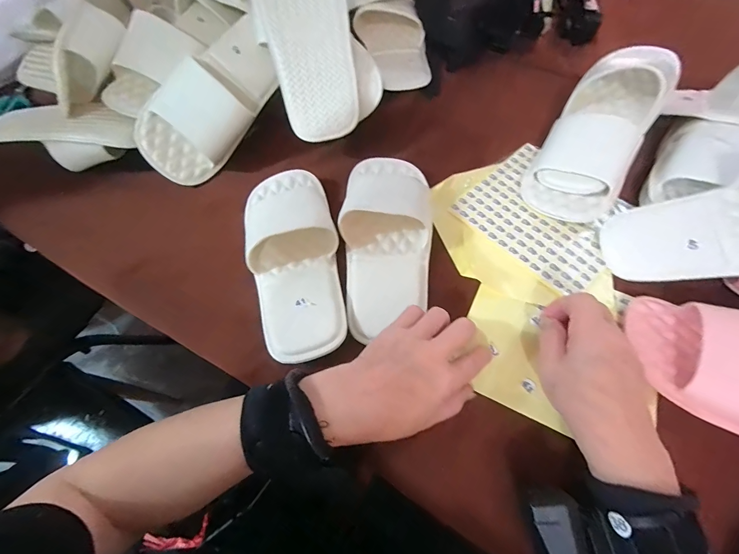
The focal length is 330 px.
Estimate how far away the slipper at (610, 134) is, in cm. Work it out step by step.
Edge pixels: (655, 46), (555, 219)
True span parallel to the image plane ≈ 23.6 cm
Span in pixels = √((655 − 555)² + (219 − 46)²) = 200 px
Depth = focal length × true span / span in pixels = 330 × 23.6 / 200 = 38.9 cm
